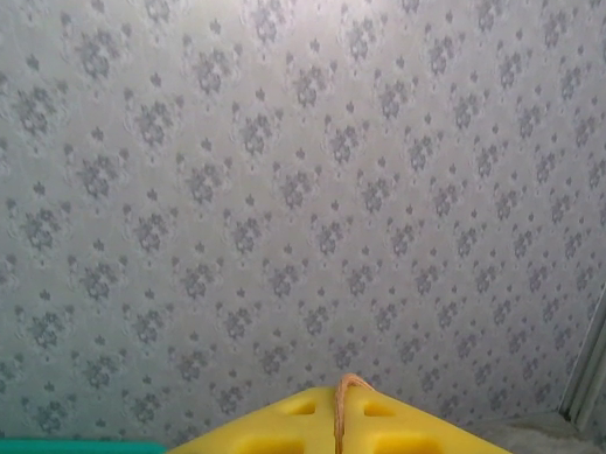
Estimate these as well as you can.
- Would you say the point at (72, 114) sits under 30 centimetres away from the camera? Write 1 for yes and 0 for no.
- 0
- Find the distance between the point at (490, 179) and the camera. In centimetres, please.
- 68.2 centimetres
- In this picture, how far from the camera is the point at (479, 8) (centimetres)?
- 59.0 centimetres
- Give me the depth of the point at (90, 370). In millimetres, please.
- 598 millimetres
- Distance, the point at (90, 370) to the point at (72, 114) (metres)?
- 0.320 metres
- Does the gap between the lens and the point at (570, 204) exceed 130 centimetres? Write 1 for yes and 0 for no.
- 0
